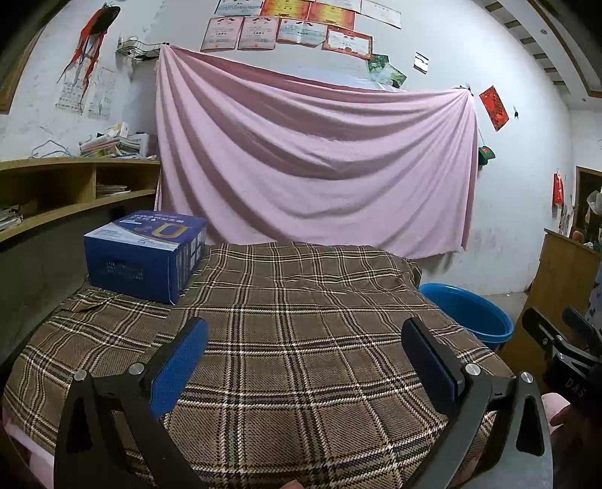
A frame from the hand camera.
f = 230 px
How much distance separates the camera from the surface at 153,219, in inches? ~12.5 in
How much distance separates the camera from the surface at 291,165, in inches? ~39.1 in
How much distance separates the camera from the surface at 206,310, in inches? ~9.6 in
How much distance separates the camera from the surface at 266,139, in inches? ~36.5 in
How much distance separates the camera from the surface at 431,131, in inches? ~40.5 in
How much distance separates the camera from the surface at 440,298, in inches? ~20.6 in
